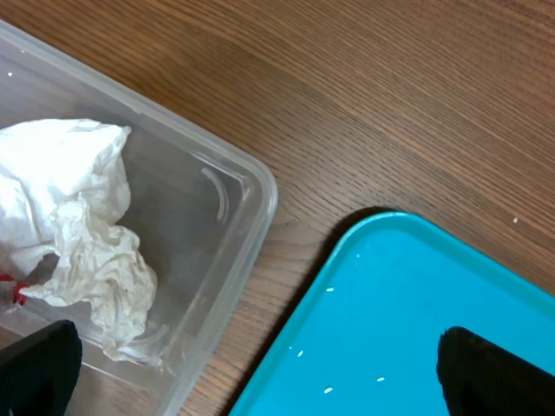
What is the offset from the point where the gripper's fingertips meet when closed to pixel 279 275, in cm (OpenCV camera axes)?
(0.6, 1.8, 19.5)

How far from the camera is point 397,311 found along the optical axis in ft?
0.975

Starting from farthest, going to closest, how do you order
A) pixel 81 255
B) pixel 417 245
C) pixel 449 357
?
pixel 417 245
pixel 81 255
pixel 449 357

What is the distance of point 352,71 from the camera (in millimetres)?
282

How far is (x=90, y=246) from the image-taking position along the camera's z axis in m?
0.238

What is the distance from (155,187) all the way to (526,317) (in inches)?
12.18

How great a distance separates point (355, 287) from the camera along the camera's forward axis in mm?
292

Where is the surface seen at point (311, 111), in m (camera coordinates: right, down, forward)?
(0.025, -0.072, 0.281)

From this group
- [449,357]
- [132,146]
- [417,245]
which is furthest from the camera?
[417,245]

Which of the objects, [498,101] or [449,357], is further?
[498,101]

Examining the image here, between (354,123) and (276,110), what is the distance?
0.194 feet

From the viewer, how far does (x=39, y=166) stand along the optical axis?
23.7cm

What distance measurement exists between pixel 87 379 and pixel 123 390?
0.094ft

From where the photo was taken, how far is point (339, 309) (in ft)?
0.960

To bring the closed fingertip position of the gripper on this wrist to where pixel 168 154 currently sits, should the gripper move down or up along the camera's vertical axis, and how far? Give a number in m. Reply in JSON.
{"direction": "up", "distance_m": 0.073}

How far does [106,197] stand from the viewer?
243 millimetres

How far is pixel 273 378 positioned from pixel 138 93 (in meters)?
0.239

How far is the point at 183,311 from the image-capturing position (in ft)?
0.924

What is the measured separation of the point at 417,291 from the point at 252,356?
0.139m

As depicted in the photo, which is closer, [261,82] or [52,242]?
[52,242]

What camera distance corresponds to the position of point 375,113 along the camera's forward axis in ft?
0.938

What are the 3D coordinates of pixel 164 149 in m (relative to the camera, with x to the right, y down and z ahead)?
(-0.082, -0.042, 0.269)

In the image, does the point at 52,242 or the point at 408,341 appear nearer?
the point at 52,242

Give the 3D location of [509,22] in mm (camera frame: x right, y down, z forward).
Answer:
(175, -140, 289)

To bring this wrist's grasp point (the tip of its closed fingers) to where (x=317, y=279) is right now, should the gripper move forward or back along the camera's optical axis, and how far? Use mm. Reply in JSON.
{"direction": "forward", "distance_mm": 183}

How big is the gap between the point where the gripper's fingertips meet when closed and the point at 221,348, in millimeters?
213

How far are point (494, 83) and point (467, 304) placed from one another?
17.3 centimetres
